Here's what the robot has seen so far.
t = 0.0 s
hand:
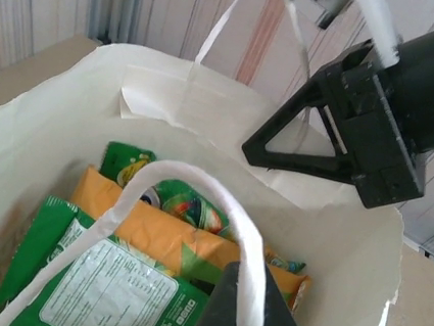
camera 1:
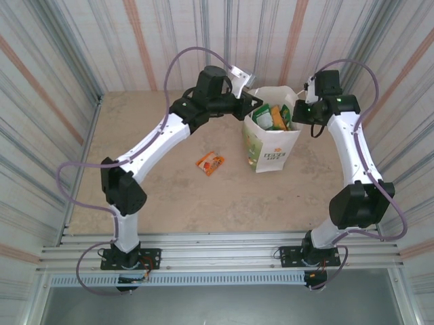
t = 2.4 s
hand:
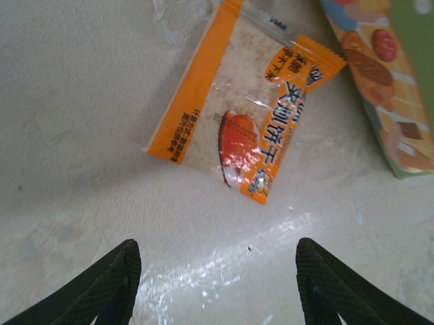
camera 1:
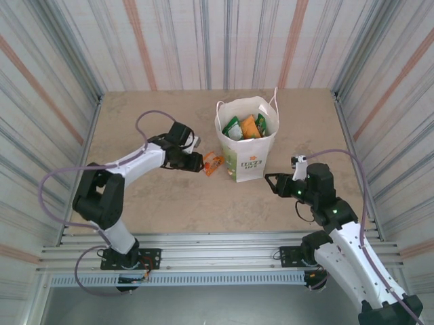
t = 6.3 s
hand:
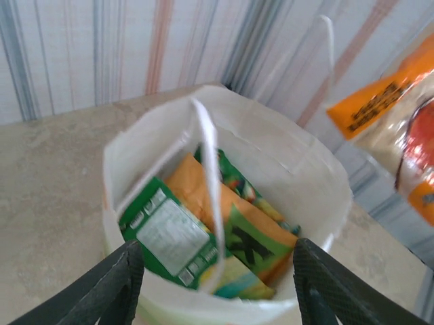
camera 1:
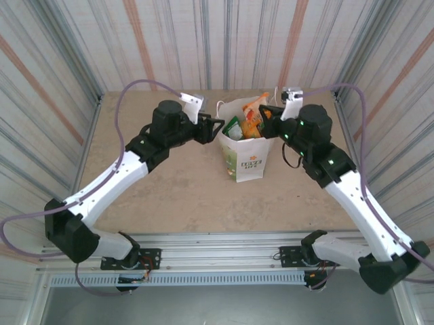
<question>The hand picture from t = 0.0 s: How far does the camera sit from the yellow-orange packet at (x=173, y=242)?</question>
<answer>25.8 cm or so.</answer>
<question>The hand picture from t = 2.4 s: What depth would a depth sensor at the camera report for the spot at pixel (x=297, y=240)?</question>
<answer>It's roughly 17.6 cm from the lens.</answer>
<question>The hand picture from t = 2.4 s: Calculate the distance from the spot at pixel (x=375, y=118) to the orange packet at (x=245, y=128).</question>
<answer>~7.6 cm</answer>
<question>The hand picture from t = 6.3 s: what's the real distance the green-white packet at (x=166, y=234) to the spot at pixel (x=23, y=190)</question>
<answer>Just about 28.4 cm.</answer>
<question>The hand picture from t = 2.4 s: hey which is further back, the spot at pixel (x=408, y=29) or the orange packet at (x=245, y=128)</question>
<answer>The orange packet at (x=245, y=128) lies farther out.</answer>
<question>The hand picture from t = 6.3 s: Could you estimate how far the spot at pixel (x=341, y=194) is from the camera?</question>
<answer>About 24.8 cm from the camera.</answer>
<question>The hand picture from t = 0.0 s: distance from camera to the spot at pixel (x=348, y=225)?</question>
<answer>Looks like 24.4 cm.</answer>
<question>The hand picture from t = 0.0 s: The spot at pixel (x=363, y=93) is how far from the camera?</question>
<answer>Around 16.1 cm.</answer>
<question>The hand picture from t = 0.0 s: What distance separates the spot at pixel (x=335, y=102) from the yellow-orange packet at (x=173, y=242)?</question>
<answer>Straight line: 13.9 cm.</answer>
